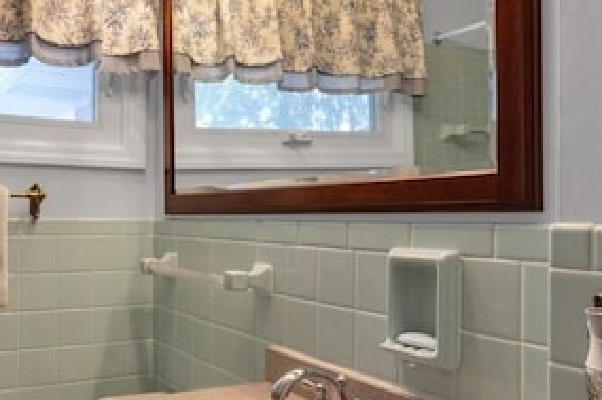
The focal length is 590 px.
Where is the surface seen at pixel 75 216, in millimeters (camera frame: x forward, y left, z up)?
(1753, 709, -53)

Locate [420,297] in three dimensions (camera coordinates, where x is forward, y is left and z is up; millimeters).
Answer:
(1051, -190, -167)

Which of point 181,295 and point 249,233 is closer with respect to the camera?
point 249,233

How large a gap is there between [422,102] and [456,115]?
85 millimetres

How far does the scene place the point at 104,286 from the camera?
1801 mm

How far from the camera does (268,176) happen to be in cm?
143

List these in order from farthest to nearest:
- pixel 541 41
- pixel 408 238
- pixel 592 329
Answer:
pixel 408 238, pixel 541 41, pixel 592 329

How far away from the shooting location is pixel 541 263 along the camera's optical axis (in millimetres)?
875

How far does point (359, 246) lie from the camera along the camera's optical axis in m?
1.15

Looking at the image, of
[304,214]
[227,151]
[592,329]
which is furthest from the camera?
[227,151]

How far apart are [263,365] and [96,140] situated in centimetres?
90

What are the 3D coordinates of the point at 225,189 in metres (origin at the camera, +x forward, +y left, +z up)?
(1.56, 0.21, 0.03)

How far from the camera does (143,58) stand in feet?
5.80

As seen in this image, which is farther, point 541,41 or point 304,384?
point 304,384

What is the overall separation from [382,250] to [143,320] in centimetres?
106

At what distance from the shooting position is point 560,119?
2.78ft

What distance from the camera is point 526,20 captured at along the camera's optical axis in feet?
2.93

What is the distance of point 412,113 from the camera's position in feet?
3.60

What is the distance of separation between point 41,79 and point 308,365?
3.89ft

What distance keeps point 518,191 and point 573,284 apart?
157 millimetres

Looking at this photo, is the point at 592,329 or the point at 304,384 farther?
the point at 304,384

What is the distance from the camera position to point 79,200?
177 cm

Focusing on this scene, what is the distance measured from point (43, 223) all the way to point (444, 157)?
1213 mm
